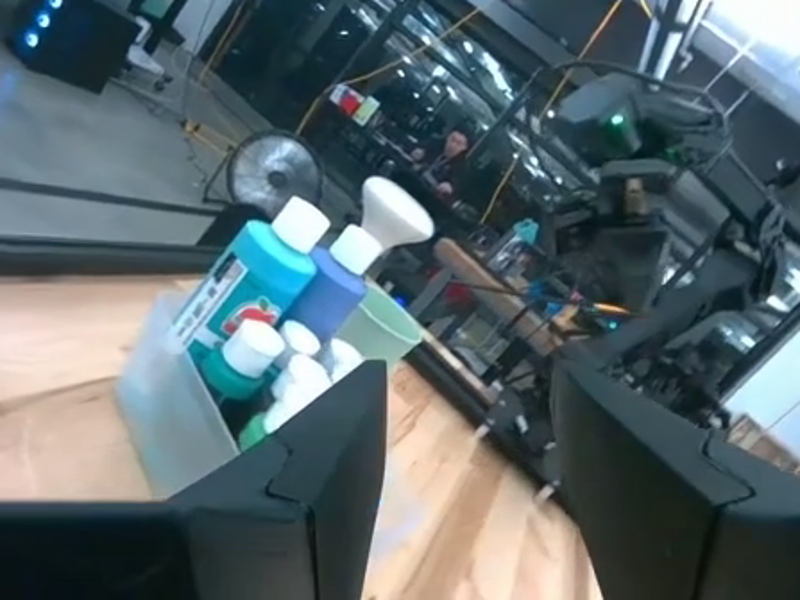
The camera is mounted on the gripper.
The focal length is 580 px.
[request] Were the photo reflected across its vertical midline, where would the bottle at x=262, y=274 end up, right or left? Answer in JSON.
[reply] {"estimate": "right"}
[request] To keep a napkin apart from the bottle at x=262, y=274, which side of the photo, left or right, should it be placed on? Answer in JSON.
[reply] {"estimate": "right"}
